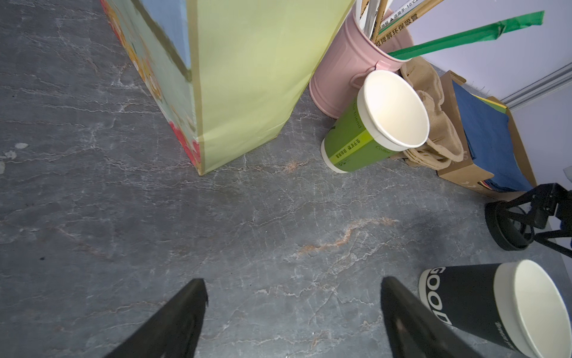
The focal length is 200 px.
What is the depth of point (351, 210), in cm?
28.4
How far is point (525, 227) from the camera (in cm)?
37.8
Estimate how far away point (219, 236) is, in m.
0.21
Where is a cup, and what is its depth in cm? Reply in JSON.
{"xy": [400, 128], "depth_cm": 20.9}
